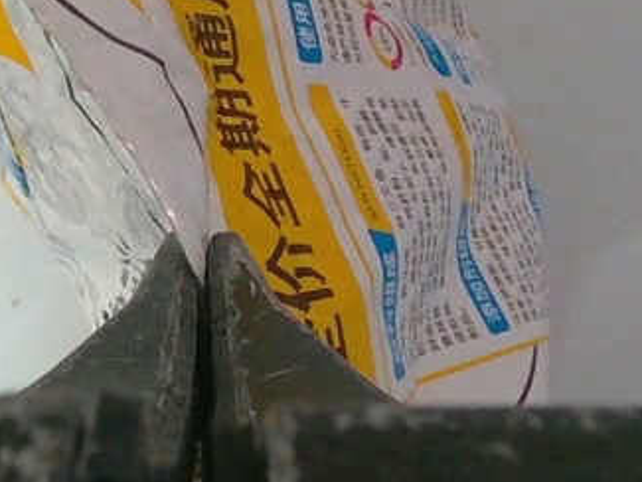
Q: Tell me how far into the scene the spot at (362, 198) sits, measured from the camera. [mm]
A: 217
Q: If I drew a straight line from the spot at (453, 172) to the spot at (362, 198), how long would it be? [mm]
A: 61
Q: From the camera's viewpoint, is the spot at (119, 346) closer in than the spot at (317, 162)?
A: yes
